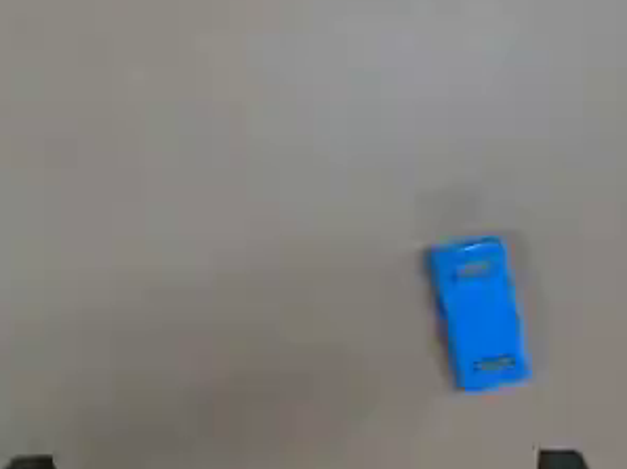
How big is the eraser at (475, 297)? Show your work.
Real span ≈ 11.7 cm
Opposite edges: (462, 237), (495, 389)
Apparent span = sqrt((495 - 462)^2 + (389 - 237)^2) = 156 px
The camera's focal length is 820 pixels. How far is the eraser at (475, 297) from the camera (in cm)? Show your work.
Depth = focal length * real span / apparent span = 820 * 11.7 / 156 = 61.5 cm
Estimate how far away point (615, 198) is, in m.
0.63
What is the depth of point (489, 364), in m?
0.60
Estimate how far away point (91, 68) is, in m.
0.62
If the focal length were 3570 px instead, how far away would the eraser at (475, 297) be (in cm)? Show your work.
Depth = focal length * real span / apparent span = 3570 * 11.7 / 156 = 267.8 cm
